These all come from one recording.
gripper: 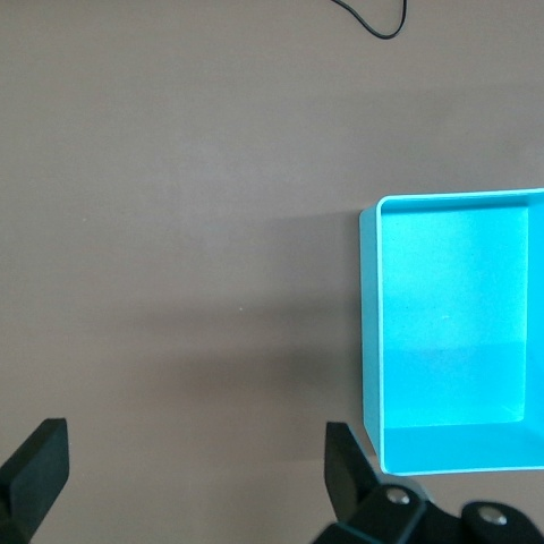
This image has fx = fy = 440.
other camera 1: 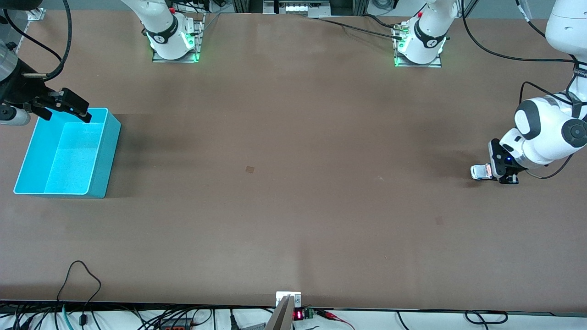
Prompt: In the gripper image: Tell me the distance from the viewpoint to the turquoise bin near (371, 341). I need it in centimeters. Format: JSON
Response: {"estimate_cm": 54.1}

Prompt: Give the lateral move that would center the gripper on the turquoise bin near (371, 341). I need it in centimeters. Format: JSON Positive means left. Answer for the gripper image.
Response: {"left_cm": -18.9}

